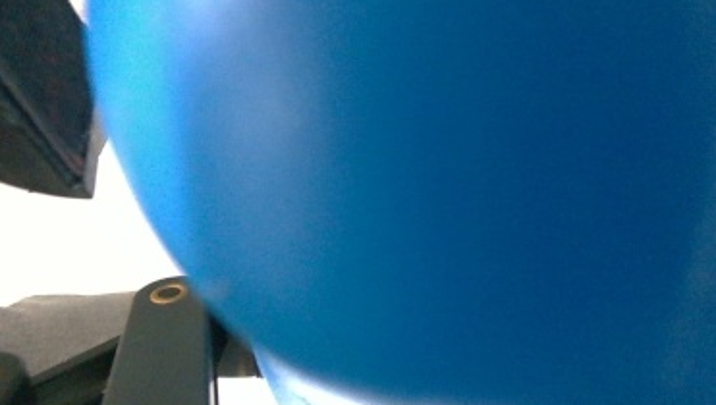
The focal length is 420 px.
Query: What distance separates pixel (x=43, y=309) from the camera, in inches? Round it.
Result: 16 in
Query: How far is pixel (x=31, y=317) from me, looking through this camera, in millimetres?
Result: 382 mm
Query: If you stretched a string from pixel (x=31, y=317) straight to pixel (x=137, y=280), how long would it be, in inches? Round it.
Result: 28 in
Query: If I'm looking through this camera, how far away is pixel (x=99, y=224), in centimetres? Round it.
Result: 112 cm
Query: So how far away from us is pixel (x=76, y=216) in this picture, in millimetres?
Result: 1127 mm
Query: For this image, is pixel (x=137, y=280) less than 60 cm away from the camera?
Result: nope
